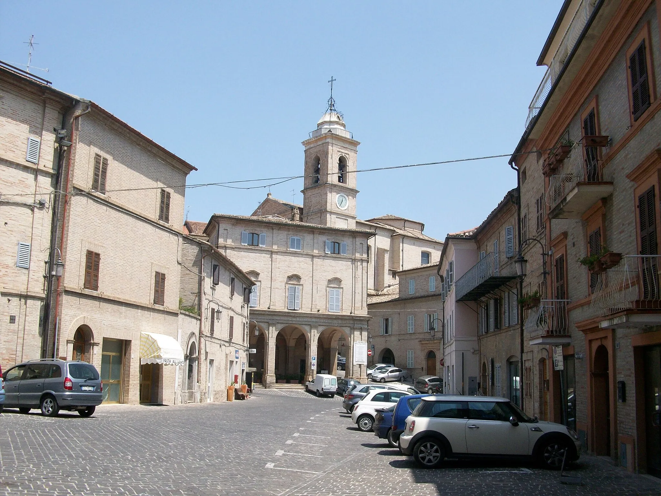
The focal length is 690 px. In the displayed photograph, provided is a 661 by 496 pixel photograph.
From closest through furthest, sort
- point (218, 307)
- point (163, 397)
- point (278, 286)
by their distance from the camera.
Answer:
point (163, 397)
point (218, 307)
point (278, 286)

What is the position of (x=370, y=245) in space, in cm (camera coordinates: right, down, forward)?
(454, -24, 7738)

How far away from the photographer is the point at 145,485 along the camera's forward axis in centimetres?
992

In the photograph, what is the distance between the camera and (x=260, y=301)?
59.4 meters

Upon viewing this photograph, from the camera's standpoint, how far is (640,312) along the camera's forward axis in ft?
36.1

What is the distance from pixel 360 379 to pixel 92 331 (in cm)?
3738

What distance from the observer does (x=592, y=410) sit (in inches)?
622

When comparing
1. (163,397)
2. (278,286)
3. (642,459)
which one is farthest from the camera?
(278,286)

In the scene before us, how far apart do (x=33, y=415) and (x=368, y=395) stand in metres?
10.5

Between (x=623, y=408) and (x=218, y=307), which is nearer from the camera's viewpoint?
(x=623, y=408)

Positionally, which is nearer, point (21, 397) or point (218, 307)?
point (21, 397)

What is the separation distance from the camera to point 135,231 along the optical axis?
2936 cm

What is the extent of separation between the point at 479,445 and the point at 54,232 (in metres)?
17.2

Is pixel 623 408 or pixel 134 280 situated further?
pixel 134 280

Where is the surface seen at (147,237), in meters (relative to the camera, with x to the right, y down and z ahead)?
(-8.10, -0.48, 30.39)

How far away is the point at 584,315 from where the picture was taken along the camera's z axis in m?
16.4

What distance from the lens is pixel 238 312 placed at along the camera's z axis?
47938 mm

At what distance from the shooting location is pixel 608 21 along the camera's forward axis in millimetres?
13906

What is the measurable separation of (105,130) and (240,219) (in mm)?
31225

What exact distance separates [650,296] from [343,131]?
61.4m

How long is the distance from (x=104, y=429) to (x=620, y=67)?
14.4 meters

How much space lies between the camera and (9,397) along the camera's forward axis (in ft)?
65.5

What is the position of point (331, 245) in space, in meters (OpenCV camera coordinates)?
(0.07, -0.19, 62.31)
